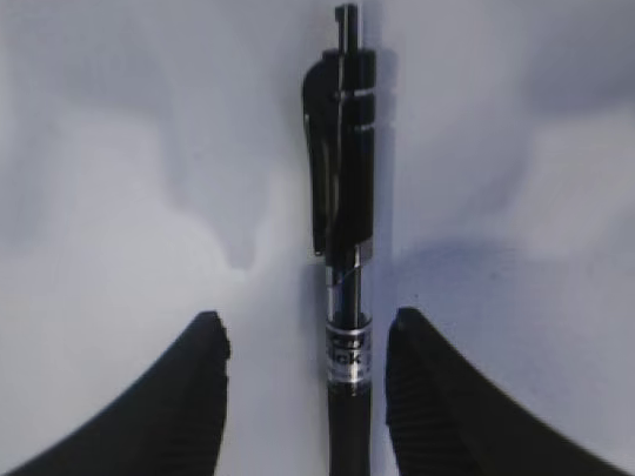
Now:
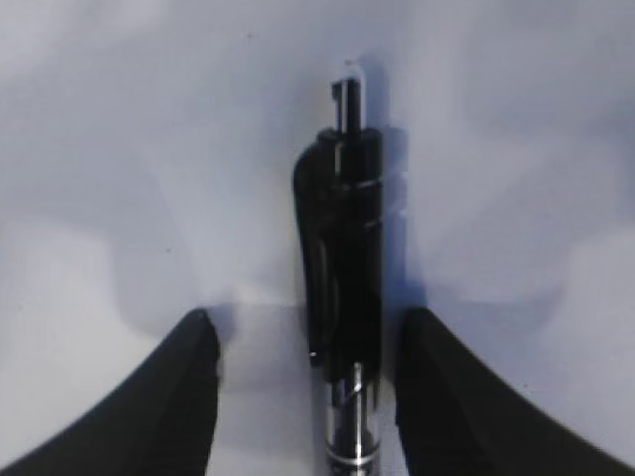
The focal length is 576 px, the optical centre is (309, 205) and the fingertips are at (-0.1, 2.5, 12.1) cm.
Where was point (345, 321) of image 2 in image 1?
[343, 212]
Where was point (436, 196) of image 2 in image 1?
[420, 110]
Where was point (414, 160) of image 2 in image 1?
[402, 79]
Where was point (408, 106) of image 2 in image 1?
[398, 30]
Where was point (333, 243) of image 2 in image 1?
[334, 144]
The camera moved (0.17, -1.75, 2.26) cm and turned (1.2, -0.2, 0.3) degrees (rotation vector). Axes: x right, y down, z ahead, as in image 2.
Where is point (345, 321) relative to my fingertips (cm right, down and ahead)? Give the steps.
In image 1: (343, 212)
Lens distortion: small
With the camera's turn undone = (343, 212) rotated by (-1.2, 0.2, -0.3) degrees = (345, 224)
Shift in y = 224 - 321 = -97 px
Pixels from centre = 224 - 205 = 19 px
Depth = (focal length * move down - pixels from centre * move ahead) / shift = (576 * (-1.75) - 19 * 2.26) / (-97) = (-1008 - 42.94) / (-97) = -1050.94 / (-97) = 10.8 cm
Right of the camera = (x - centre x) * depth / focal length = (345 - 309) * 10.8 / 576 = 0.7 cm
Down from the camera = (y - centre y) * depth / focal length = (321 - 205) * 10.8 / 576 = 2.2 cm
From the fingertips = (right, down, depth) - fingertips = (0.7, 2.2, 10.8) - (-0.1, 2.5, 12.1) = (0.8, -0.3, -1.3) cm
Between the fingers? yes
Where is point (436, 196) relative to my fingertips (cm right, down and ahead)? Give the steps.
In image 1: (420, 110)
Lens distortion: small
With the camera's turn undone = (420, 110) rotated by (-1.2, 0.2, -0.3) degrees = (421, 122)
Shift in y = 122 - 196 = -74 px
Pixels from centre = 122 - 205 = -83 px
Depth = (focal length * move down - pixels from centre * move ahead) / shift = (576 * (-1.75) - (-83) * 2.26) / (-74) = (-1008 - (-187.58)) / (-74) = -820.42 / (-74) = 11.1 cm
Right of the camera = (x - centre x) * depth / focal length = (436 - 309) * 11.1 / 576 = 2.4 cm
Down from the camera = (y - centre y) * depth / focal length = (196 - 205) * 11.1 / 576 = -0.2 cm
From the fingertips = (right, down, depth) - fingertips = (2.4, -0.2, 11.1) - (-0.1, 2.5, 12.1) = (2.5, -2.7, -1.0) cm
Between the fingers? no
